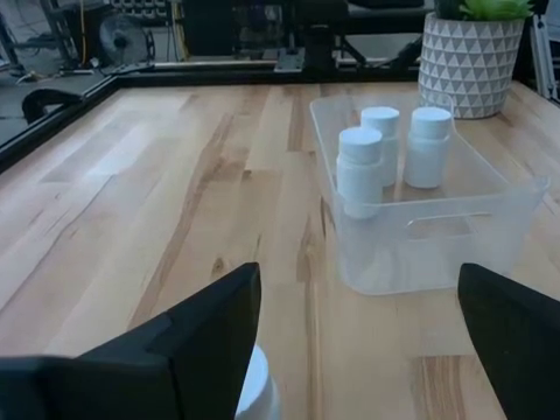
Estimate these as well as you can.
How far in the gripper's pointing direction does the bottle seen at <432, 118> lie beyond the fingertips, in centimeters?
26.7 centimeters
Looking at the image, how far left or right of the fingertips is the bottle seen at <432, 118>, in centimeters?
right by 8.7 centimeters
